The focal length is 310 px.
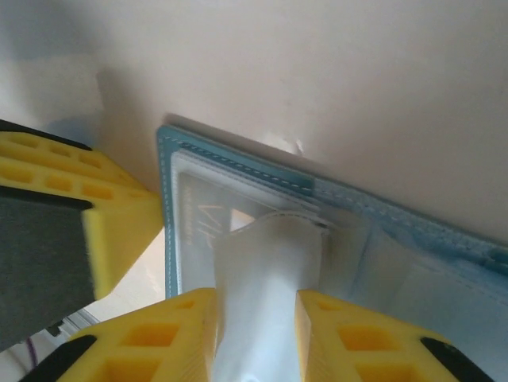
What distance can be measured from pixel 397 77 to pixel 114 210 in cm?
9.2

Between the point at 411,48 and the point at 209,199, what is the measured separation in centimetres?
7.5

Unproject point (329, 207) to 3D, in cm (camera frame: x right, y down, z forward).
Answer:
(2.1, 0.4, 8.7)

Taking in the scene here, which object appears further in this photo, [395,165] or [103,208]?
[103,208]

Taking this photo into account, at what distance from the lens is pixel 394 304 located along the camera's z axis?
89mm

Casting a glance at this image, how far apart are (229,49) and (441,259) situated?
0.252 ft

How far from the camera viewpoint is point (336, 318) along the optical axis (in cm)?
7.1

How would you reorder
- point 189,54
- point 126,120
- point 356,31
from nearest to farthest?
point 356,31
point 189,54
point 126,120

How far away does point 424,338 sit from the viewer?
0.063 m

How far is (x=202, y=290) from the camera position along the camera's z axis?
0.284ft

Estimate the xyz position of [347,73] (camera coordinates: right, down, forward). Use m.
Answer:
(0.022, -0.027, 0.072)

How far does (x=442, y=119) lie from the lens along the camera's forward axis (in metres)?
0.065

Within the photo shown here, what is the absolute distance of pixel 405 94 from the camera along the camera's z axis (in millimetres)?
67

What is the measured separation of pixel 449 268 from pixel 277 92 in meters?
0.061

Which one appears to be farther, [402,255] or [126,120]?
[126,120]

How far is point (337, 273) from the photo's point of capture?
0.096 m

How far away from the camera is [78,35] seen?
4.54 inches
